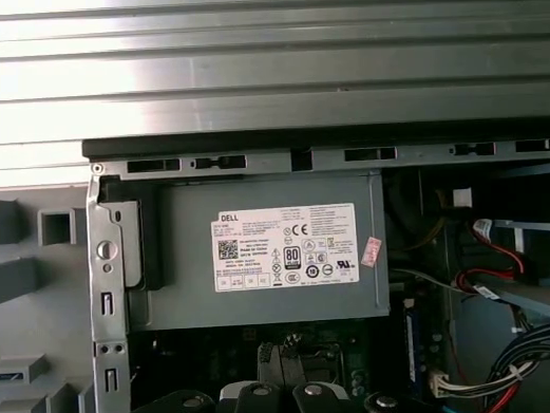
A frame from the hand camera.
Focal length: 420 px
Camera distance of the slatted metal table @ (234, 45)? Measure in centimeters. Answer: I'd estimate 38.1 centimetres.
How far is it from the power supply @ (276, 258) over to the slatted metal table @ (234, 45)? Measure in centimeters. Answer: 23.8 centimetres or so.
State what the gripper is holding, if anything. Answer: Nothing that can be seen
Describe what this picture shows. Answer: An opened Dell computer case shows a grey power supply with a white label, bundles of wires and part of a circuit board, with a gripper at the bottom edge.
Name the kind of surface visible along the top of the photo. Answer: Ridged, silvery metal
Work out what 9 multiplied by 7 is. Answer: 9 multiplied by 7 is 63.
